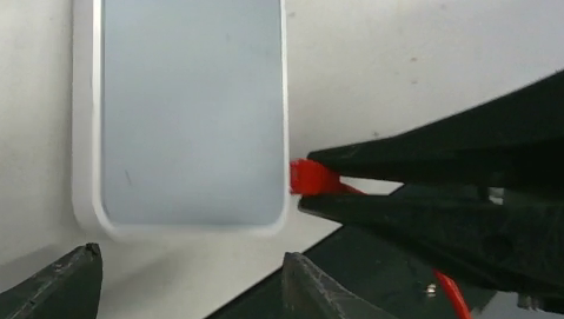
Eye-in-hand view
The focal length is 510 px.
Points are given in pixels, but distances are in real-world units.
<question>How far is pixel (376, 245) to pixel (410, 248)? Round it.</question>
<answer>0.12m</answer>
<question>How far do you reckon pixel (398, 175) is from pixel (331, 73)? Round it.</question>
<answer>0.09m</answer>
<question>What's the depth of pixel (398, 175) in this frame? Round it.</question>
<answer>0.19m</answer>
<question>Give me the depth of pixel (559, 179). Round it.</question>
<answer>0.16m</answer>
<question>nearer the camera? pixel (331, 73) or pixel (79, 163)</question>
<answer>pixel (79, 163)</answer>
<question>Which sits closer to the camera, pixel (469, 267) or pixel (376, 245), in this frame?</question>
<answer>pixel (469, 267)</answer>
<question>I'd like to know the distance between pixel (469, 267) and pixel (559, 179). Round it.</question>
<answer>0.04m</answer>
